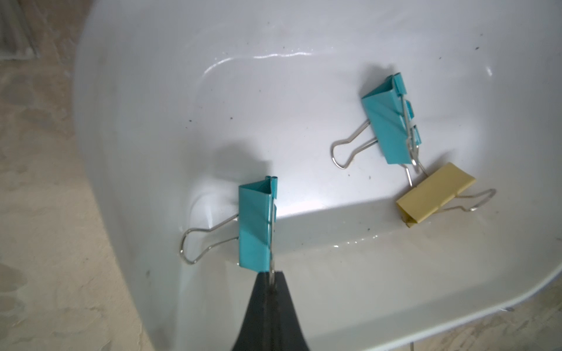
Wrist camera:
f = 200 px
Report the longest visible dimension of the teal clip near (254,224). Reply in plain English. close to 5.4 centimeters
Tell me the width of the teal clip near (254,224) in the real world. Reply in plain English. About 2.2 centimeters.
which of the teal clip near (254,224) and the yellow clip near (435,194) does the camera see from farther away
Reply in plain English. The yellow clip, I'd say.
